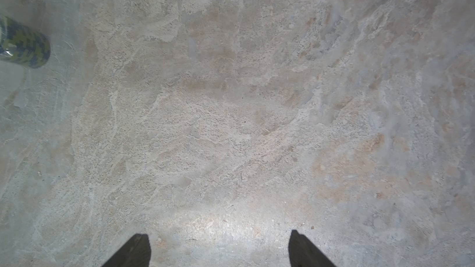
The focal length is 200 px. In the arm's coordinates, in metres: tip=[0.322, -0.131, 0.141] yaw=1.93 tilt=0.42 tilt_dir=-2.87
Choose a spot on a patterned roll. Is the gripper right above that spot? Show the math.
Patterned roll: at (8, 38)
Going straight down, the gripper lands at: (217, 169)
Gap right in the image ~ -0.184 m
Gap up in the image ~ 0.122 m
Image right, in the arm's axes = (cos(yaw), sin(yaw)) = (cos(1.93), sin(1.93)) = (-0.352, 0.936)
Image up, in the arm's axes = (-sin(yaw), cos(yaw)) = (-0.936, -0.352)
Move = gap right * image right + gap up * image up = -0.184 * (-0.352, 0.936) + 0.122 * (-0.936, -0.352) = (-0.049, -0.215) m
Goal = tip + move = (0.322, -0.131) + (-0.049, -0.215) = (0.273, -0.346) m
Length of the move = sqrt((-0.049)**2 + (-0.215)**2) = 0.221 m
Lined up (within 0.02 m)? 0.221 >= 0.02, so no
